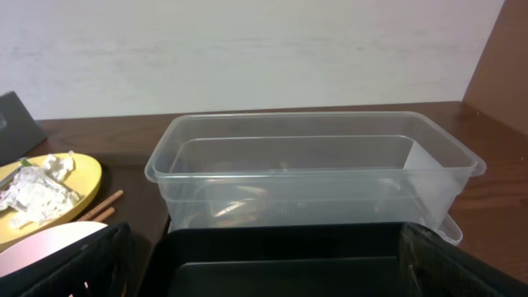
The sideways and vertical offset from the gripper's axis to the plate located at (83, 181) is 10.3 inches left and 5.3 inches down.
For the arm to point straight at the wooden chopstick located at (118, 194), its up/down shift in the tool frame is 5.4 inches down.
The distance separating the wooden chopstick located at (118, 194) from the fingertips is 13.0 inches.
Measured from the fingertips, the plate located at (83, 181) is 15.4 inches away.
